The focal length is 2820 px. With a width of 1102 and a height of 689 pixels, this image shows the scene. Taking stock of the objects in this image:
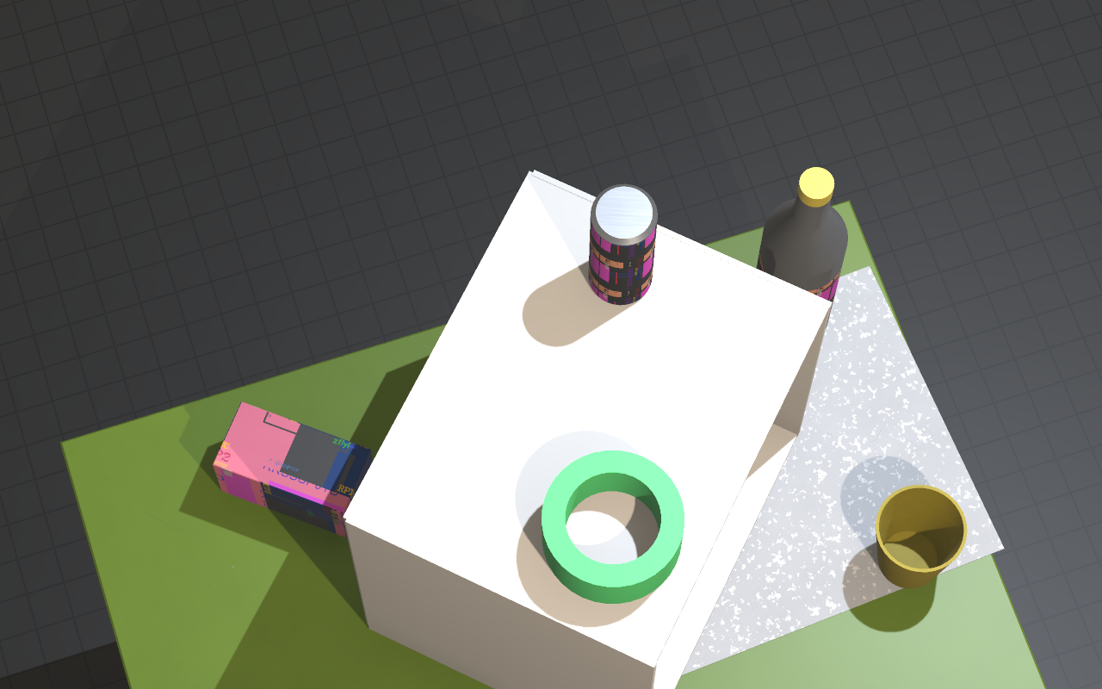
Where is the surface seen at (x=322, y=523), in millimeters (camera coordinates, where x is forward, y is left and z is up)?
(2589, 210, -164)

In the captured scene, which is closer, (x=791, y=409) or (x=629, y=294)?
(x=629, y=294)

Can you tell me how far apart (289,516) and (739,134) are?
3.374 ft

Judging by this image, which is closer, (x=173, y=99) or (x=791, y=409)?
(x=791, y=409)

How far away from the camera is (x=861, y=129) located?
3.427 m

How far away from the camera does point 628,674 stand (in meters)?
2.282

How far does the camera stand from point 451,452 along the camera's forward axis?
2291 millimetres

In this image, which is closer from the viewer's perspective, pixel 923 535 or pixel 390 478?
pixel 390 478

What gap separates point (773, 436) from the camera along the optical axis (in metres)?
2.634

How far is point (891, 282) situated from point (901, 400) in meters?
0.718

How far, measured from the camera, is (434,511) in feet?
7.457

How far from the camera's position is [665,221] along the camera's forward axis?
338.3cm

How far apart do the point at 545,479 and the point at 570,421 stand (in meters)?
0.054

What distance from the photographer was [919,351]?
3323mm

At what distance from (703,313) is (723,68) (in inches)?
45.98

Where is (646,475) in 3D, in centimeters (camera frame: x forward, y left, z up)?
(223.3, -7.5, -10.4)

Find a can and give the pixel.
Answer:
(622, 244)

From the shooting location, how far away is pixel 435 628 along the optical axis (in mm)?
2451
